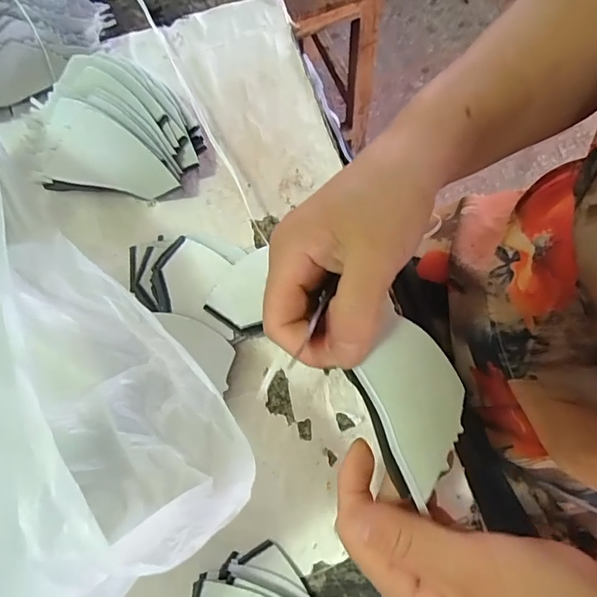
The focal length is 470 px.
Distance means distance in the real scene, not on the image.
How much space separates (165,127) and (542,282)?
29.2 centimetres

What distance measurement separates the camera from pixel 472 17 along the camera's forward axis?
1.409 meters

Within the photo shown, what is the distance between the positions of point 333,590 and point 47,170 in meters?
0.343

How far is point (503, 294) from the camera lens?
37.4cm

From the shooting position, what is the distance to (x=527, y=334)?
1.142 ft

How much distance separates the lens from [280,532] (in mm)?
277

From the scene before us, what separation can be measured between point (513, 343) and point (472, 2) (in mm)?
1443

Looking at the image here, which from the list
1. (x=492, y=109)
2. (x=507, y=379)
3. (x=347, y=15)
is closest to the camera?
(x=492, y=109)

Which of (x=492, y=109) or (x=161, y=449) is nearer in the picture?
(x=161, y=449)

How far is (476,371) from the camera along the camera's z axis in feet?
1.356

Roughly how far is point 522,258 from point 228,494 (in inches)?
12.11

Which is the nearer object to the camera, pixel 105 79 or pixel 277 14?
pixel 105 79

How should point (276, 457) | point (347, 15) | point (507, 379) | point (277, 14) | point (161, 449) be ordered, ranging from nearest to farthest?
point (161, 449), point (276, 457), point (507, 379), point (277, 14), point (347, 15)

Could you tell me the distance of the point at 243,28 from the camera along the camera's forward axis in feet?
1.374

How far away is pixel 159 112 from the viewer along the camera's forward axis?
0.328 m

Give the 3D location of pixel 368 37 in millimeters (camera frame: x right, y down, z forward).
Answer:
(122, -450, 856)

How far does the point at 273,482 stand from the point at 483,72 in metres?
0.265

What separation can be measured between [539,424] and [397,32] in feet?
4.455

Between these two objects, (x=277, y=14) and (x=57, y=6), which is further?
(x=277, y=14)

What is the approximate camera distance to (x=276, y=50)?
40.9 centimetres

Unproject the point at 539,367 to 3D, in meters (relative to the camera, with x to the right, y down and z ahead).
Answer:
(0.177, 0.052, 0.340)

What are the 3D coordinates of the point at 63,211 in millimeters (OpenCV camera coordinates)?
(-179, -65, 361)

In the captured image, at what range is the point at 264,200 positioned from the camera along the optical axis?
1.180 feet
